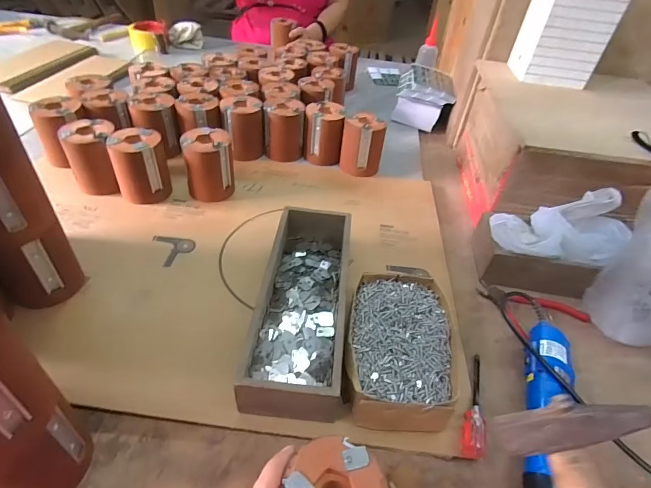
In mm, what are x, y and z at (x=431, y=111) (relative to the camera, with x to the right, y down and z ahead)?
(246, -309, 893)

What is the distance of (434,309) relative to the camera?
46.3cm

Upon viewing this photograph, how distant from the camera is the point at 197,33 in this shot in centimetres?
115.3

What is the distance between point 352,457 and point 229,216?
43.4 cm

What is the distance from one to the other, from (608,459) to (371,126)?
22.36 inches

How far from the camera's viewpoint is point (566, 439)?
0.19 meters

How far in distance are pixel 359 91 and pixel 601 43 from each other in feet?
1.90

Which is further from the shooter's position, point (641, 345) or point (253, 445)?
point (641, 345)

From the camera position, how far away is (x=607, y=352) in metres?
0.51

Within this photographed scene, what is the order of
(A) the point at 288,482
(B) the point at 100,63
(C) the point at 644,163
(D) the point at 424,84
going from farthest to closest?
(B) the point at 100,63 → (D) the point at 424,84 → (C) the point at 644,163 → (A) the point at 288,482

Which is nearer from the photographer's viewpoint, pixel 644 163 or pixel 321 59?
pixel 644 163

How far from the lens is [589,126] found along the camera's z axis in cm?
52.5

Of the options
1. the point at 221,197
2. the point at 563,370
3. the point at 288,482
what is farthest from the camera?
the point at 221,197

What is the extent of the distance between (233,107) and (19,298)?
444 millimetres

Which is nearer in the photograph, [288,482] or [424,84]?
[288,482]

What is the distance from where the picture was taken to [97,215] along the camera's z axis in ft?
1.99

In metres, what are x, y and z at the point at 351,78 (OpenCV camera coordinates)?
(0.068, -0.435, 1.011)

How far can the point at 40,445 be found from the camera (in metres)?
0.30

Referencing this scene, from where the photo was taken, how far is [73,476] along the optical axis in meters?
0.34

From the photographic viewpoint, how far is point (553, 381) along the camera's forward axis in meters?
0.42

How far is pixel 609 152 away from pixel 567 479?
1.452ft

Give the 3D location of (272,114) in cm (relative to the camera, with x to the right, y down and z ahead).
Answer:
(-9.7, -23.6, 70.0)

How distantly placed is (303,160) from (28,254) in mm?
488
